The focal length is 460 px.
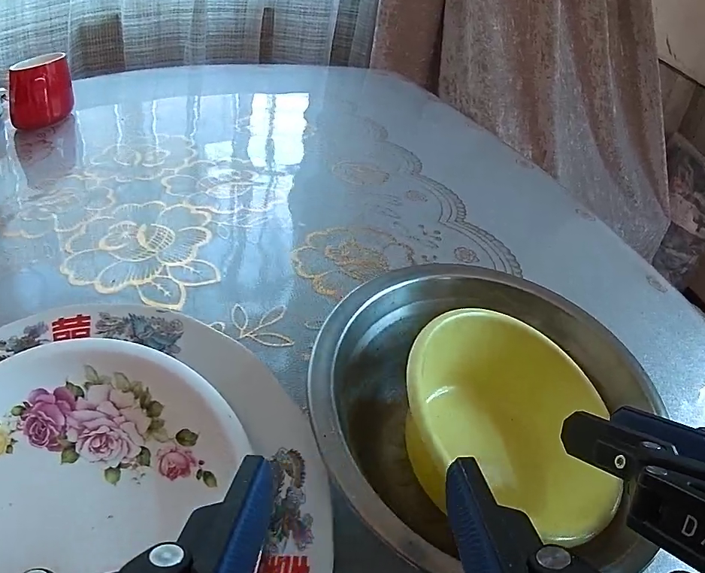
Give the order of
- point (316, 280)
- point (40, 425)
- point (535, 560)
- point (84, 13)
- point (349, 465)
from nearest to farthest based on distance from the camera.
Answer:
1. point (535, 560)
2. point (349, 465)
3. point (40, 425)
4. point (316, 280)
5. point (84, 13)

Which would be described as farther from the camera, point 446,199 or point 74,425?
point 446,199

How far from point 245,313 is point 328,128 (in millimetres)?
334

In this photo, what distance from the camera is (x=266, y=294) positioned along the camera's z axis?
0.938 feet

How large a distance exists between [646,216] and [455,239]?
4.049 feet

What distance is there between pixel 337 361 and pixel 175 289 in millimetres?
145

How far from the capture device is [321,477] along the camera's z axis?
0.152 meters

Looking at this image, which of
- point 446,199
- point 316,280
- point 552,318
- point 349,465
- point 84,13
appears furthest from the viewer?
point 84,13

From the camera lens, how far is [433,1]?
882 millimetres

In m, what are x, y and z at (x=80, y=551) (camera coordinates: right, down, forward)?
(-0.104, 0.096, 0.131)

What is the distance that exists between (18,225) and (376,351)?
0.315 meters

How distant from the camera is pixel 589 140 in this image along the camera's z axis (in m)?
1.080

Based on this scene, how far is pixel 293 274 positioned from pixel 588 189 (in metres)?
1.083

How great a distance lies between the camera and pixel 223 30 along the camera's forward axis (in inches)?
36.13

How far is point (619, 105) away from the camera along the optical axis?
1.069 metres

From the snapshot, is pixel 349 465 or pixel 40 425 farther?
pixel 40 425

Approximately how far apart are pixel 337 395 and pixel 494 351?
0.087m

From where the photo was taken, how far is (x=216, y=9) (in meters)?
0.876

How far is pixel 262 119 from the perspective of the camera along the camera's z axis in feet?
1.754

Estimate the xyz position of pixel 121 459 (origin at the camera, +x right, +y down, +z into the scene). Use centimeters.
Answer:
(-9.6, 6.9, 16.4)

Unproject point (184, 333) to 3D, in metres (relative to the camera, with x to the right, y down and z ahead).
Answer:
(-0.076, 0.020, 0.198)

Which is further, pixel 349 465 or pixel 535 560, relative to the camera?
pixel 349 465

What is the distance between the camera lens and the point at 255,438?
16.6 centimetres
